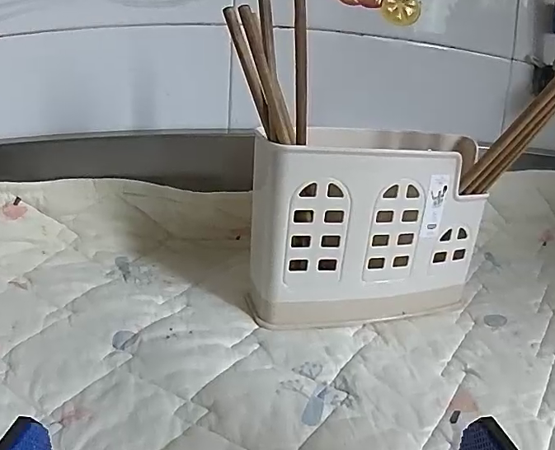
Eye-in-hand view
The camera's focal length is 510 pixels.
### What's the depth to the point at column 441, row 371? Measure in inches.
13.7

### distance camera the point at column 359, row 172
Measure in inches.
13.8

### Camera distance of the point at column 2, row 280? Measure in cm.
41.8

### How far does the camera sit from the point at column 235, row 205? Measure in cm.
49.5

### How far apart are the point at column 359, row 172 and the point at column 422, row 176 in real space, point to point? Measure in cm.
5.2

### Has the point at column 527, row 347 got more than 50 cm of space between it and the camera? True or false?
false

